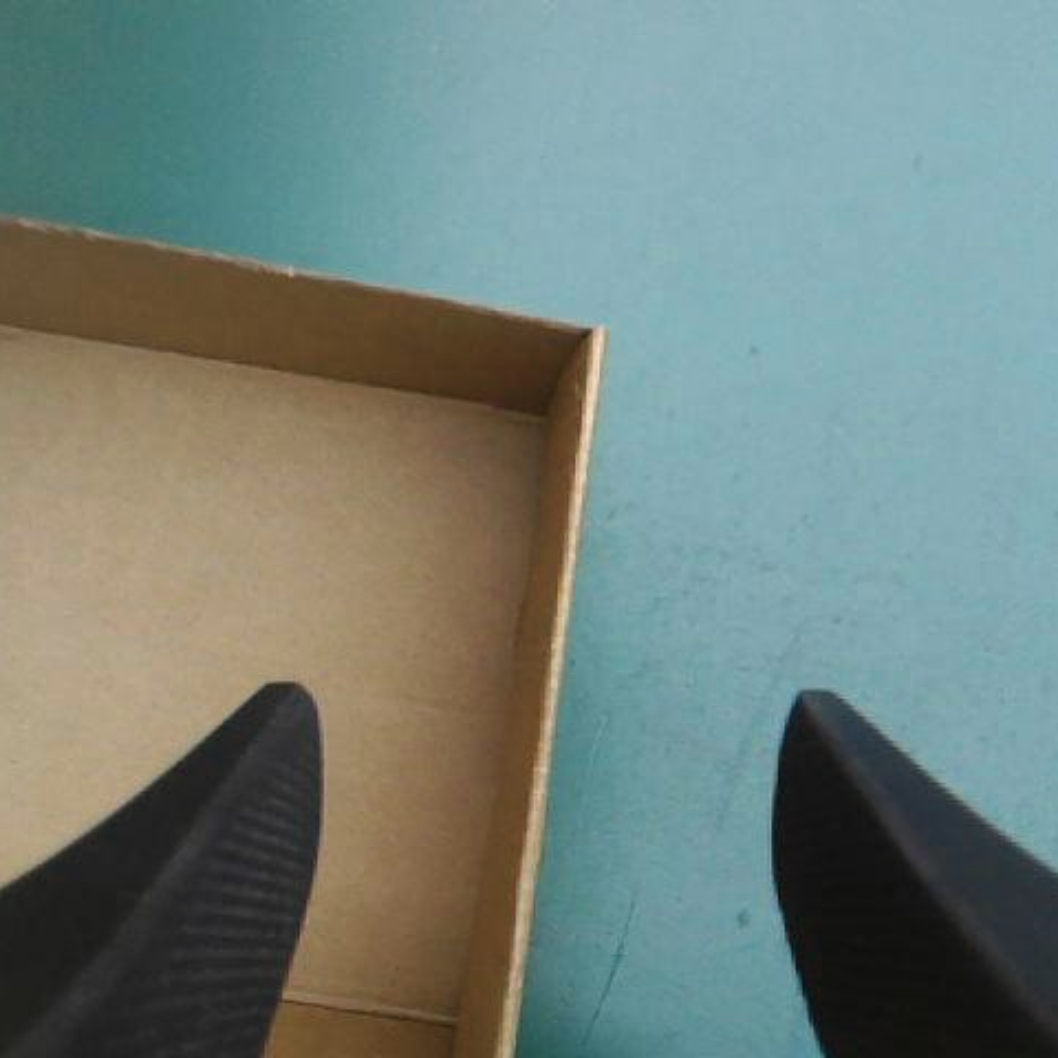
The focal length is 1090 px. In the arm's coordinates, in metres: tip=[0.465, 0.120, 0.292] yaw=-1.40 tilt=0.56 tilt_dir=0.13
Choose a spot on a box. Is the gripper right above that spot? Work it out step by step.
Box: pixel (150, 479)
Going straight down, the gripper lands at: (523, 723)
Offset right in the picture ≈ -0.113 m
Offset up in the picture ≈ 0.069 m
Picture right, in the arm's axes = (cos(yaw), sin(yaw)) = (cos(-1.40), sin(-1.40)) = (0.170, -0.985)
Picture up, in the arm's axes = (-sin(yaw), cos(yaw)) = (0.985, 0.170)
Move = offset right * picture right + offset up * picture up = -0.113 * (0.170, -0.985) + 0.069 * (0.985, 0.170) = (0.049, 0.123) m
Goal = tip + move = (0.465, 0.120) + (0.049, 0.123) = (0.514, 0.243) m
Length of the move = sqrt(0.049^2 + 0.123^2) = 0.132 m
Lined up (within 0.02 m)? 0.132 >= 0.02, so no
